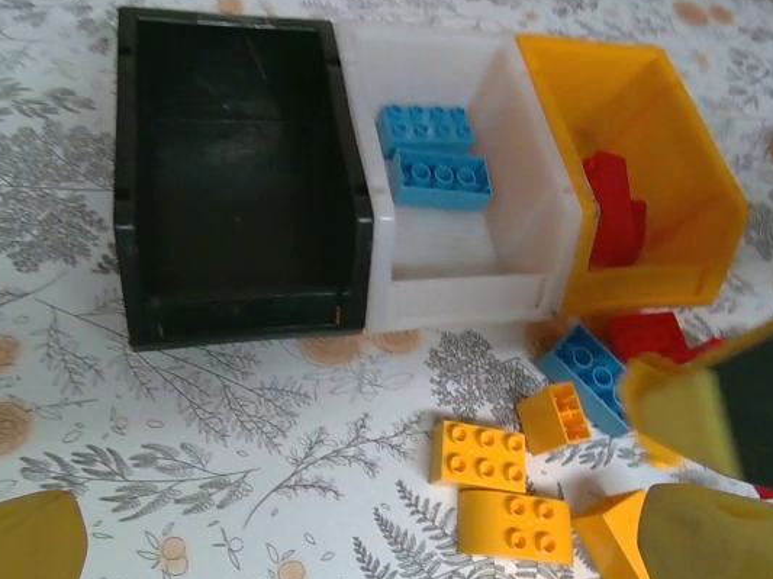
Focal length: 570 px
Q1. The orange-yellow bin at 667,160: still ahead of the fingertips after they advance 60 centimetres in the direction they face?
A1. No.

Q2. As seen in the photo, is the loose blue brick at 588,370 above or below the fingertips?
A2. Above.

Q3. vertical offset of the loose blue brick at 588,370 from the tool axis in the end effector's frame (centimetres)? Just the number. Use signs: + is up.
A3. -11.3

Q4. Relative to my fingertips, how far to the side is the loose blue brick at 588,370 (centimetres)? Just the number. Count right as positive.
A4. +14.0

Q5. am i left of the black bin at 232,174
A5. No.

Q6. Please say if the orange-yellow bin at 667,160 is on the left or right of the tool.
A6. right

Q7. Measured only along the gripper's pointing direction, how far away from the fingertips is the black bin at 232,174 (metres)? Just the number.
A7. 0.294

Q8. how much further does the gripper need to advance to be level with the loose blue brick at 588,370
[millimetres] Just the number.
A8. 221

